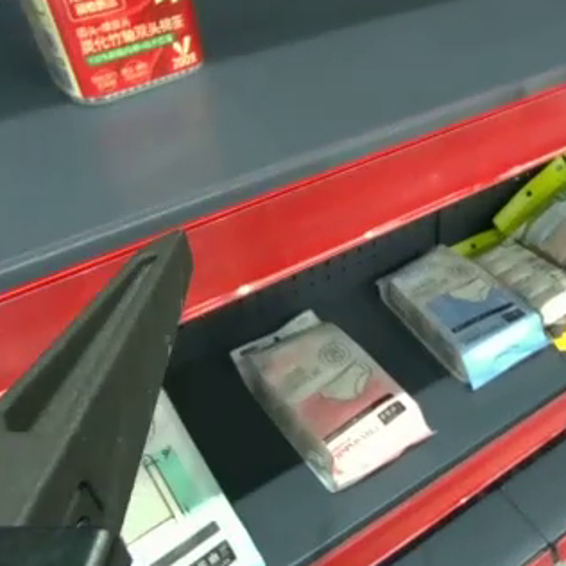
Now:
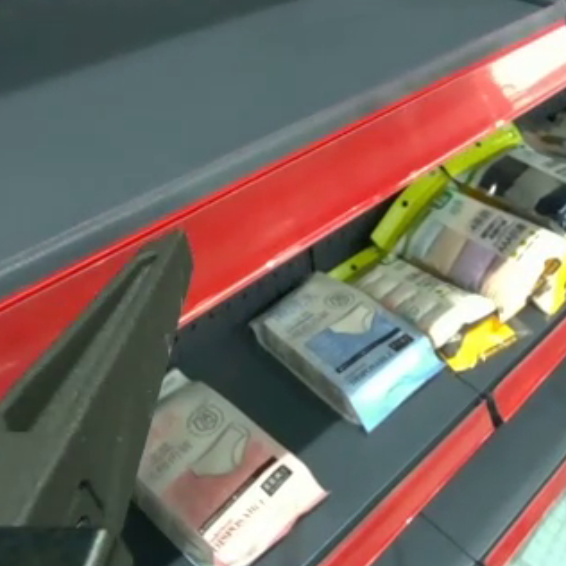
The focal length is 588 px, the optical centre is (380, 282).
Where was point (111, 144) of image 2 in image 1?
[348, 92]
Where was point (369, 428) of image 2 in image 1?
[476, 386]
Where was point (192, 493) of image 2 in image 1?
[319, 410]
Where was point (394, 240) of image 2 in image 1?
[515, 226]
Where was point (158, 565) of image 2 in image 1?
[278, 468]
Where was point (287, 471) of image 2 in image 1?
[401, 407]
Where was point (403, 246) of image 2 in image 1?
[523, 232]
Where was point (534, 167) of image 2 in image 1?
out of view
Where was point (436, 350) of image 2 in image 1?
[544, 327]
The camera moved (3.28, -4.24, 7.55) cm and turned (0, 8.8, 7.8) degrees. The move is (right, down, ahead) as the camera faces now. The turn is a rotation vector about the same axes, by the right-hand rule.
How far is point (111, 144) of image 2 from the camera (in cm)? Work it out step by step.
In image 1: (348, 92)
Lens distortion: small
Without the rotation = (348, 92) rotated by (0, -8.8, -7.8) degrees = (230, 100)
Shift in x = 230 - 111 = 119 px
Pixels from centre = 230 - 380 = -150 px
Depth = (focal length · move right - pixels from centre · move ahead) / shift = (588 · 3.28 - (-150) · 7.55) / 119 = (1928.64 - (-1132.5)) / 119 = 3061.14 / 119 = 25.7 cm
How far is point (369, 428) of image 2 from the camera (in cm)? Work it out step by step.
In image 1: (476, 386)
Lens distortion: small
Without the rotation = (476, 386) rotated by (0, -8.8, -7.8) degrees = (398, 377)
Shift in y = 377 - 428 = -51 px
Pixels from centre = 377 - 282 = 95 px
Depth = (focal length · move down - pixels from centre · move ahead) / shift = (588 · (-4.24) - 95 · 7.55) / (-51) = (-2493.12 - 717.25) / (-51) = -3210.37 / (-51) = 62.9 cm
